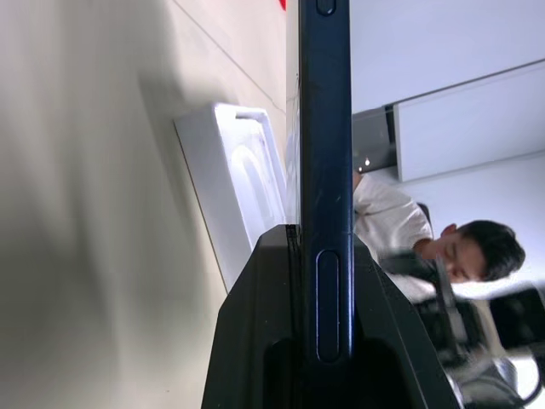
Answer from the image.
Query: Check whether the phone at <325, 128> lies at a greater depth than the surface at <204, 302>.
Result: No.
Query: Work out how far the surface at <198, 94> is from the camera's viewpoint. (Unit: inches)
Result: Approximately 8.3 in.
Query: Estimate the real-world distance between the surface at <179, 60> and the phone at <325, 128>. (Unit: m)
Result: Close to 0.162 m.
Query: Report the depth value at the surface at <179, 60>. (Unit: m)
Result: Close to 0.193 m.
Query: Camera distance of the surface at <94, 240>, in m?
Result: I'd say 0.115 m.
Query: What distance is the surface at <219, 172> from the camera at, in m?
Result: Somewhere near 0.180 m.
